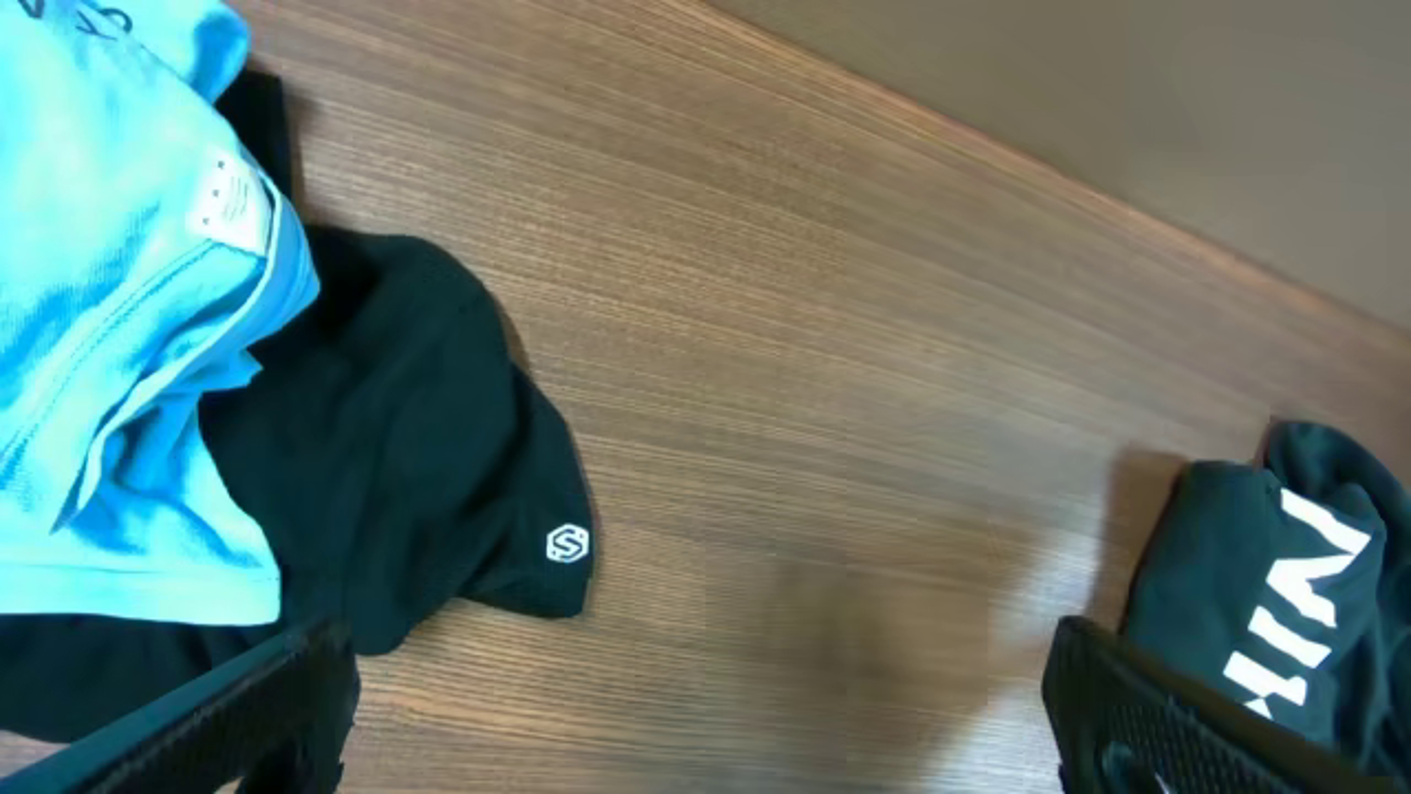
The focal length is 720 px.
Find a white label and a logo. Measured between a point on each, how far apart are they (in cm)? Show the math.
White label: pixel (228, 217), depth ≈ 22.0 cm
Logo: pixel (569, 537), depth ≈ 31.2 cm
Difference across the image ≈ 14.6 cm
Depth difference = 31.2 - 22.0 = 9.2 cm
Total distance = √(difference across the image² + depth difference²) = √(14.6² + 9.2²) = 17.3 cm
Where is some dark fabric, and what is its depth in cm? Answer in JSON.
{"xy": [389, 442], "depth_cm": 27.6}
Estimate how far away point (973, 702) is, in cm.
39.4
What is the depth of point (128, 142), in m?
0.207
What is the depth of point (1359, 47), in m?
0.329
